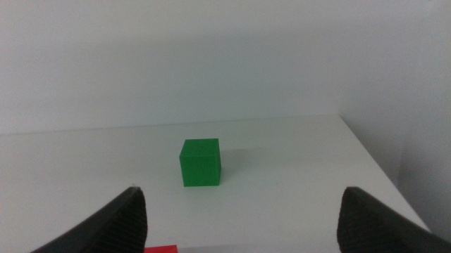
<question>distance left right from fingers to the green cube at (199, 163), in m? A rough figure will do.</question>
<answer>0.04 m left</answer>
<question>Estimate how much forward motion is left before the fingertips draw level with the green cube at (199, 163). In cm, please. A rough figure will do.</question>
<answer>Approx. 29 cm</answer>
